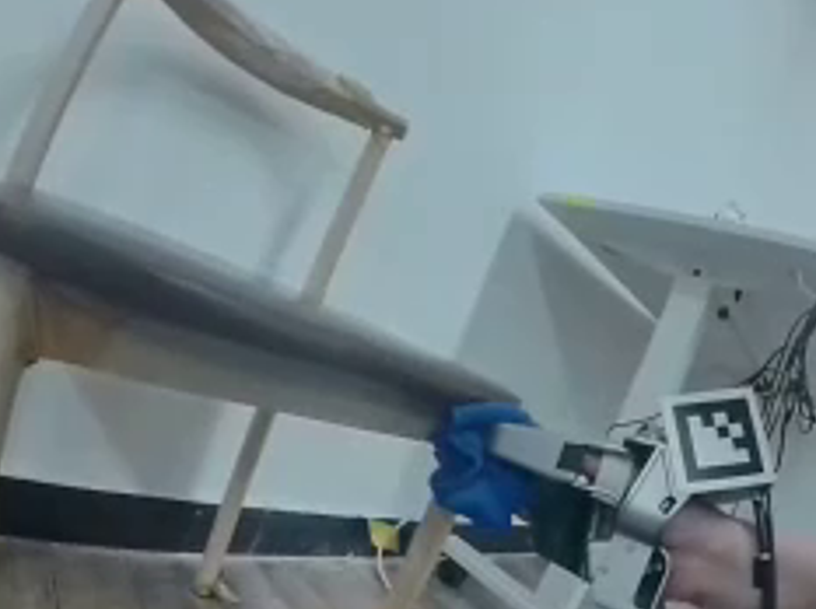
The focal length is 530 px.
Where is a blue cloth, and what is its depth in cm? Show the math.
Position in the image: (485, 488)
Edge pixels: (481, 404), (481, 523)
Size in pixels = 523 - 404 = 119 px
True size ≈ 8.4 cm
Depth = focal length × true size / size in pixels = 530 × 8.4 / 119 = 37.4 cm
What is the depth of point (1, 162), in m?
0.45
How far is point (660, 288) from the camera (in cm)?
119.0
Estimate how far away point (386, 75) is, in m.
0.72
